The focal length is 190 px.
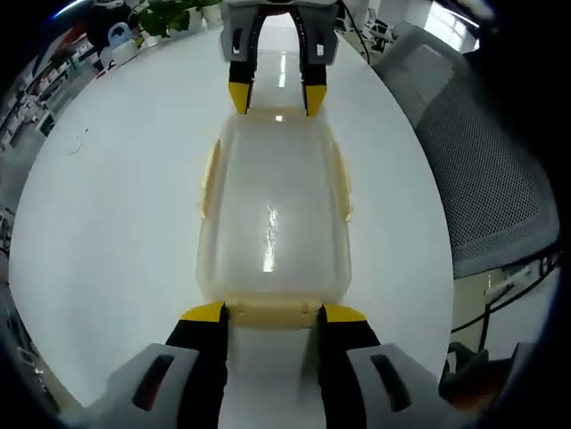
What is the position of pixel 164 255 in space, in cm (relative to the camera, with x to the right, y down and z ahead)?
(-9.4, 3.1, 12.9)

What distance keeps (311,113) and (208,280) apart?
0.584 ft

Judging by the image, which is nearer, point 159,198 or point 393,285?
point 393,285

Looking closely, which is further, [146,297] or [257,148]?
[257,148]

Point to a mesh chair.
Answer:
(487,170)

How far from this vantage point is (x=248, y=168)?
0.156 meters

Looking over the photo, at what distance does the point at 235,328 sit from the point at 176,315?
0.048 metres

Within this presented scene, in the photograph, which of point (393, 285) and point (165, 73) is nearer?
point (393, 285)

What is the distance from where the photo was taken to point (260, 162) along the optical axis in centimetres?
15.8

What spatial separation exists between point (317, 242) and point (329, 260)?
1.6 cm

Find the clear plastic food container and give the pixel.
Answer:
(272, 218)

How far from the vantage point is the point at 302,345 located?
0.357ft

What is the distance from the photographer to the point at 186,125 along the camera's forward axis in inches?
7.11

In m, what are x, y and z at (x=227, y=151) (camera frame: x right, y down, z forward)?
(-0.050, -0.060, 0.163)

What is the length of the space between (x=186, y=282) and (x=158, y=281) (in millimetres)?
27

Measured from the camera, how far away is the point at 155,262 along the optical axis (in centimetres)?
12.6

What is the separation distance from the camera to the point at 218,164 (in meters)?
0.157

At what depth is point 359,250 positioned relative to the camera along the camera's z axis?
0.135 m

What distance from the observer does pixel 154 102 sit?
0.680ft
